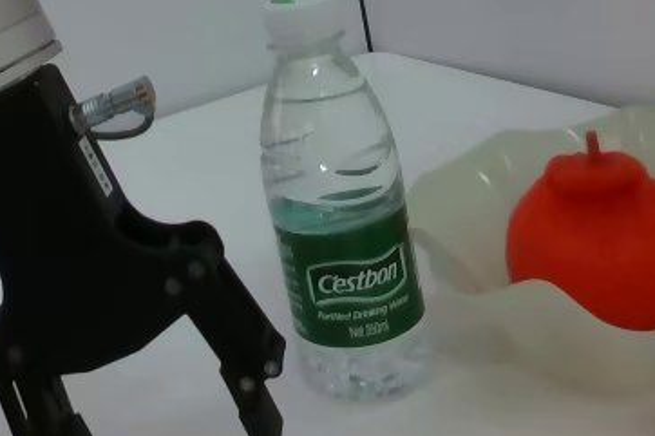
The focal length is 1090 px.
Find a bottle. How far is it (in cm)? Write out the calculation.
Pixel: (341, 237)
Opposite edges: (269, 209), (402, 184)
Size in the image = sqrt((402 - 269)^2 + (209 - 184)^2) = 135 px
True size: about 5.8 cm
Distance = focal length * true size / size in the image = 1090 * 5.8 / 135 = 46.8 cm
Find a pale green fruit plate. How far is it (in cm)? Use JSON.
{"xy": [476, 190], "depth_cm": 56.5}
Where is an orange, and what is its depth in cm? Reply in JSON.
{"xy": [607, 245], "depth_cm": 47.9}
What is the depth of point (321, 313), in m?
0.467
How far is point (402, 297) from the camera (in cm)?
46.6
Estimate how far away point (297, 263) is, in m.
0.468
